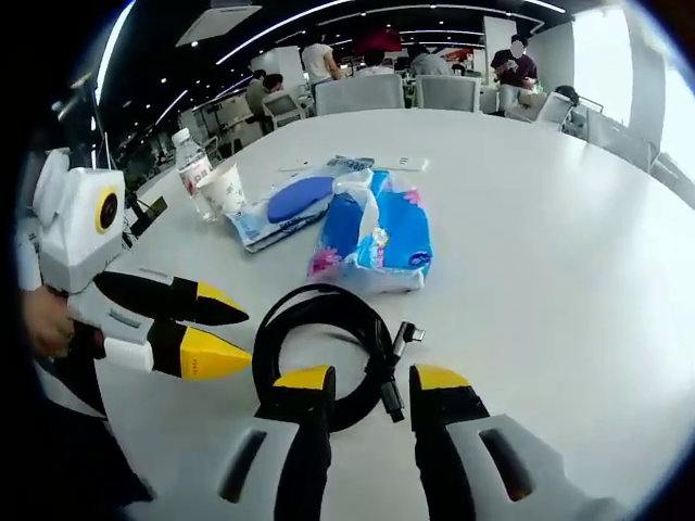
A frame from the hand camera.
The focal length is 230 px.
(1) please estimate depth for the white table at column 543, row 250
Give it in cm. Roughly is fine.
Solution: 20
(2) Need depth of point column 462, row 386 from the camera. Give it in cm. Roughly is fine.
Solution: 8
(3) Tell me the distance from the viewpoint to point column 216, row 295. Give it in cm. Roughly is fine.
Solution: 13
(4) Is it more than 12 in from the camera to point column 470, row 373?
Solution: nope
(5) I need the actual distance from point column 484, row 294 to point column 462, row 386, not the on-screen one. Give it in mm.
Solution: 113
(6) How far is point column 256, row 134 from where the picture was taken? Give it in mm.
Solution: 3634
